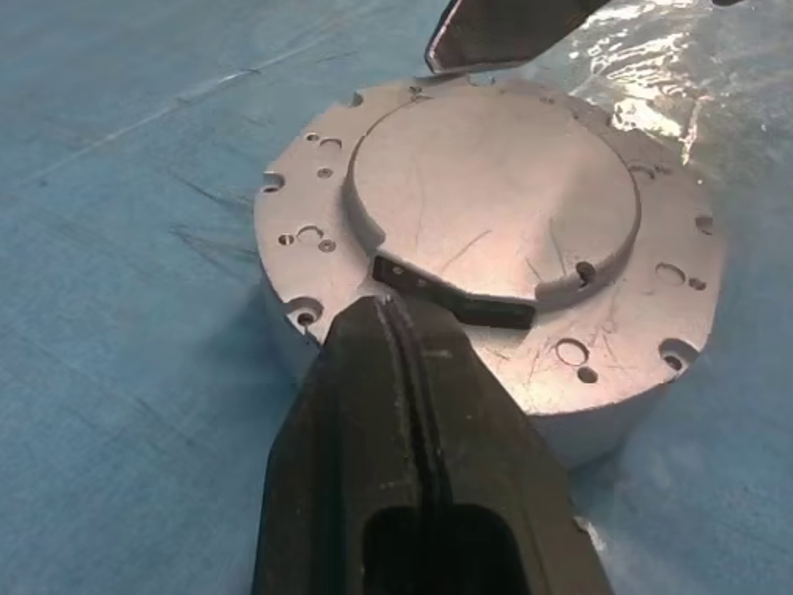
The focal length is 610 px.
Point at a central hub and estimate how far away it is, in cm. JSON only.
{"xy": [487, 193], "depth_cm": 12.2}
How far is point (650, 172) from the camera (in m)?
0.134
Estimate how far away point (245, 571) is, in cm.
10.7
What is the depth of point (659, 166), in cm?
13.5
